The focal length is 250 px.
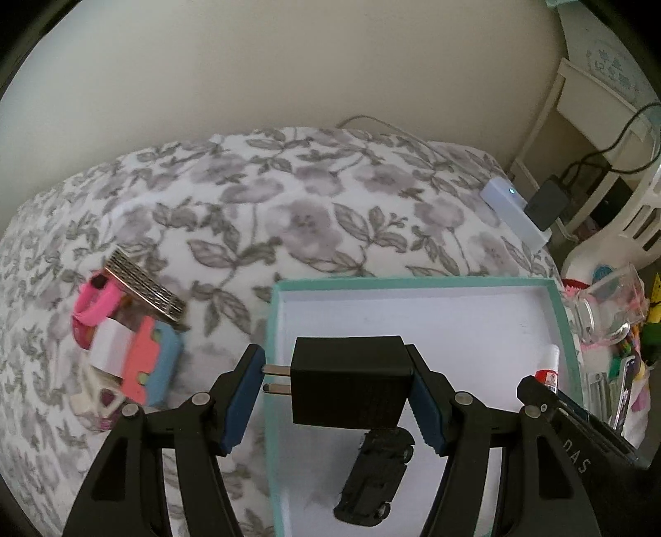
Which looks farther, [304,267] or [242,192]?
[242,192]

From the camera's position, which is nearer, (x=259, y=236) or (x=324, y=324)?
(x=324, y=324)

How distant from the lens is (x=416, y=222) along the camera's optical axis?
25.6 cm

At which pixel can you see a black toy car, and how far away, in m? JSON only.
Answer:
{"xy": [378, 481], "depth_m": 0.120}

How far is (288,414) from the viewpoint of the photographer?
16.1cm

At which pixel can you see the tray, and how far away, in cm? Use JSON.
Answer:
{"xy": [413, 284], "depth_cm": 19.3}

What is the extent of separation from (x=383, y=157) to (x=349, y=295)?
221 mm

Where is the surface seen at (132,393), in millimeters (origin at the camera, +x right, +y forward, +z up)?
(-151, 137, -84)

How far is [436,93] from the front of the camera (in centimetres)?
30.8

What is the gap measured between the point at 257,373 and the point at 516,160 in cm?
59.5

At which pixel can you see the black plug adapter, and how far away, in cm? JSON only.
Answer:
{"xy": [349, 382], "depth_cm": 9.3}

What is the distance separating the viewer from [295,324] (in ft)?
0.632

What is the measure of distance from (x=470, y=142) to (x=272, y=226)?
1.372 feet

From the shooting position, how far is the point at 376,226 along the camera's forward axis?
248 millimetres

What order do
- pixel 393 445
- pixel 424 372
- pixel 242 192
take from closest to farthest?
pixel 424 372
pixel 393 445
pixel 242 192

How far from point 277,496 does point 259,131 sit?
42.8cm

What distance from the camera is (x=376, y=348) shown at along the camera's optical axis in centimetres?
10.7

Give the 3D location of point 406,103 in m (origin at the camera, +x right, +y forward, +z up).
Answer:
(0.127, 0.329, 0.298)

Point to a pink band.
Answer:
(97,299)

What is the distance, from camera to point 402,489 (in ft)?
0.444

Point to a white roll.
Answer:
[109, 344]

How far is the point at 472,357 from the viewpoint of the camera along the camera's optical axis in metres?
0.187

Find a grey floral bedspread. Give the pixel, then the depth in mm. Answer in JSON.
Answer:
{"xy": [289, 198], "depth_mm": 258}
